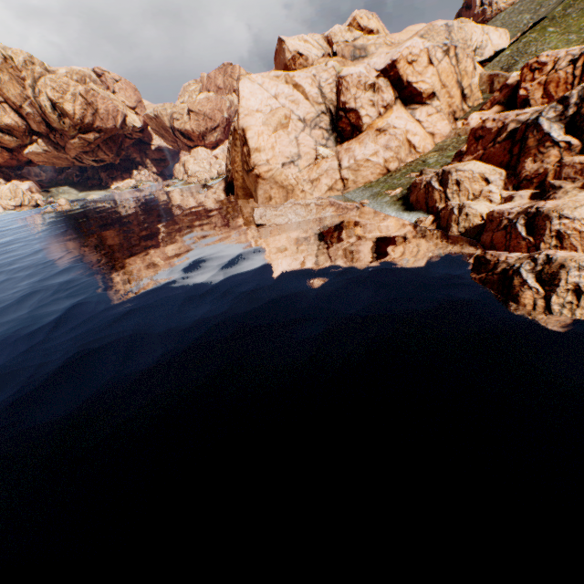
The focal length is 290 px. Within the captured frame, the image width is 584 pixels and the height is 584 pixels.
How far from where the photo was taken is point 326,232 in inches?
1155

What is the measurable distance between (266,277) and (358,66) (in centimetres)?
5301

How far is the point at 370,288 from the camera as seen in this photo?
695 inches

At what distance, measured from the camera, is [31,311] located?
70.1 feet

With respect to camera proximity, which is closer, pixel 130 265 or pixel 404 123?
pixel 130 265

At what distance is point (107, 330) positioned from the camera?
57.0 ft

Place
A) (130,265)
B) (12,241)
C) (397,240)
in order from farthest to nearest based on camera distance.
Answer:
(12,241) → (130,265) → (397,240)

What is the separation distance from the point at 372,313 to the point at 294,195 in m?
34.3

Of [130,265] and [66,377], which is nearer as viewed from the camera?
[66,377]

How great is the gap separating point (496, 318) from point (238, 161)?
164ft

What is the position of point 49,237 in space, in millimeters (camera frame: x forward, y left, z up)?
(47000, 38995, 8739)

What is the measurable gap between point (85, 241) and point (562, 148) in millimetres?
52405

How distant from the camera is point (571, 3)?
5925cm

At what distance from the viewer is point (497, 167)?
83.7 ft

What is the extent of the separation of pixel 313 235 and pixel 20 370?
914 inches

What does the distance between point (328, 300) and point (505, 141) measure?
899 inches

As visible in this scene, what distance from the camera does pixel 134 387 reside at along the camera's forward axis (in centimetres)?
1259

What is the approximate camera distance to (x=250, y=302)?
59.6 feet

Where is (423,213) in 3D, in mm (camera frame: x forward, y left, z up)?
(28906, -13053, 7723)

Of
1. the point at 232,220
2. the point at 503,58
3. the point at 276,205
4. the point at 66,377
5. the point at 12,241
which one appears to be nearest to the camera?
the point at 66,377

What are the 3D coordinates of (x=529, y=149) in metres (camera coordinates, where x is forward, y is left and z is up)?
(22.91, -18.65, 11.20)

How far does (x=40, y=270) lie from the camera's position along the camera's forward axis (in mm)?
30750

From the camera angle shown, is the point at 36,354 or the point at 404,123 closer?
the point at 36,354
